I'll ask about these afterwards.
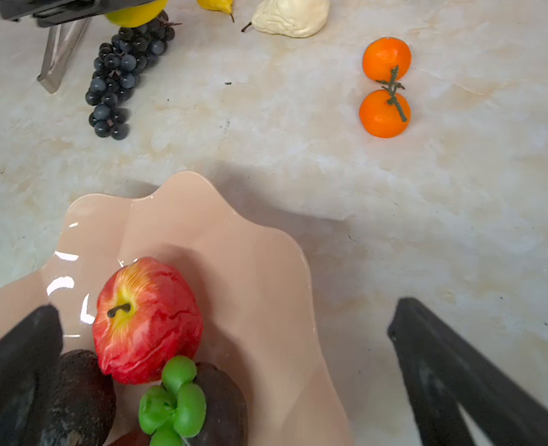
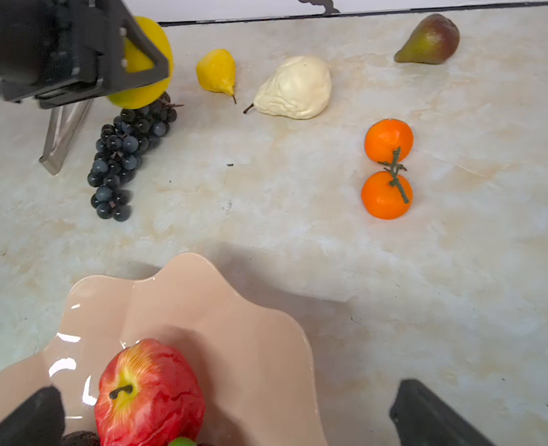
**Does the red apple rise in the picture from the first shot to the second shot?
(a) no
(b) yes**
(a)

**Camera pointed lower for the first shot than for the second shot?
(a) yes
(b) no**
(a)

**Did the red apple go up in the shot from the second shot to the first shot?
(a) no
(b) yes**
(b)

